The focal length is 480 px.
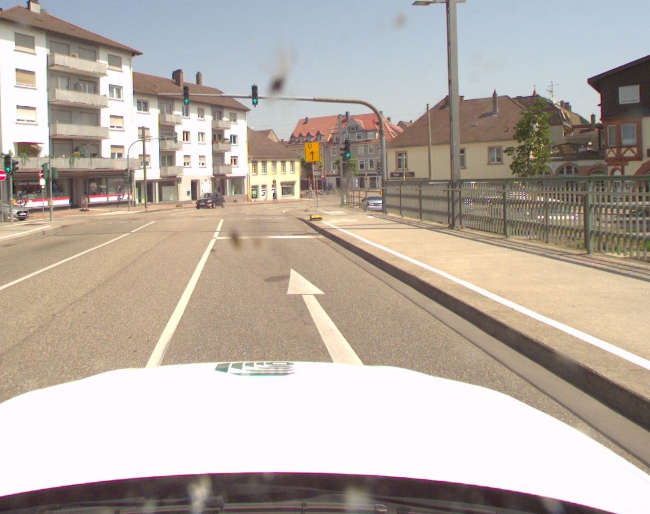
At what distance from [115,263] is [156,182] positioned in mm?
43143

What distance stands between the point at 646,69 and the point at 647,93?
174 cm

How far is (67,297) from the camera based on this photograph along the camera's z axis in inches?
251

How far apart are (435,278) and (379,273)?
1.36 metres

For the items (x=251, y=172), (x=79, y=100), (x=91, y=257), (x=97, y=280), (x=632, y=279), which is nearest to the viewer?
(x=632, y=279)

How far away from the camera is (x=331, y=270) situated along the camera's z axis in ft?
28.2

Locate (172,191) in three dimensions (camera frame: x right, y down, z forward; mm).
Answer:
(-17417, -7146, 52590)

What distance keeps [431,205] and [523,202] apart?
15.5 feet

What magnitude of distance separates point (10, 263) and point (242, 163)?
5571 cm

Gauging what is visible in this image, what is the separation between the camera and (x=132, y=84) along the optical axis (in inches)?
1700

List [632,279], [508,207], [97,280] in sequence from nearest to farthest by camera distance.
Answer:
[632,279]
[97,280]
[508,207]

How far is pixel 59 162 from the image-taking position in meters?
35.7

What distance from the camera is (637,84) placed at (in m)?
39.6

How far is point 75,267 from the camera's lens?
8.74 metres

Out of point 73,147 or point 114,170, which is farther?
point 114,170

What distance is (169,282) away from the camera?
729 centimetres

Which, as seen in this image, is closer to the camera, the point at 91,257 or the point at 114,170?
the point at 91,257

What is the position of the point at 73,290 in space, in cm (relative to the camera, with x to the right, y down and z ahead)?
(-367, 52, 673)

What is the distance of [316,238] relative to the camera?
13765mm

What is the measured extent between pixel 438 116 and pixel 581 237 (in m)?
52.0

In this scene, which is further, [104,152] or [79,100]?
[104,152]

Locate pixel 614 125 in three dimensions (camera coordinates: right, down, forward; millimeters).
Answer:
(22489, -10540, 41386)

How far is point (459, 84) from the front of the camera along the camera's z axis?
42.7ft
